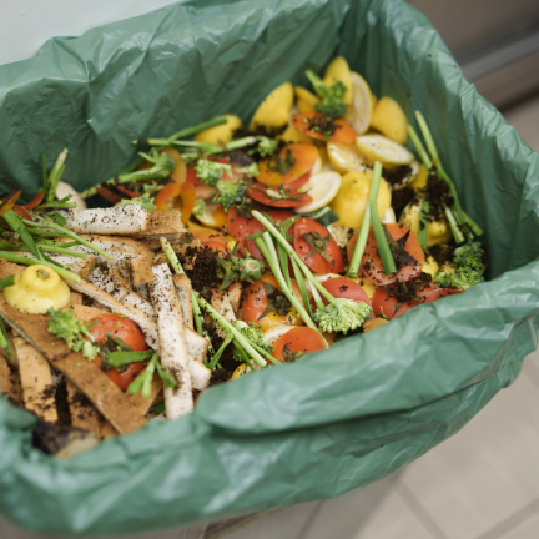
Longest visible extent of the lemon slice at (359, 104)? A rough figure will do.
0.05 m
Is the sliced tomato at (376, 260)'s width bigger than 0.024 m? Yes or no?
yes
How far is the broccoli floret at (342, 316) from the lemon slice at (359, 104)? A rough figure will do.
0.22 m
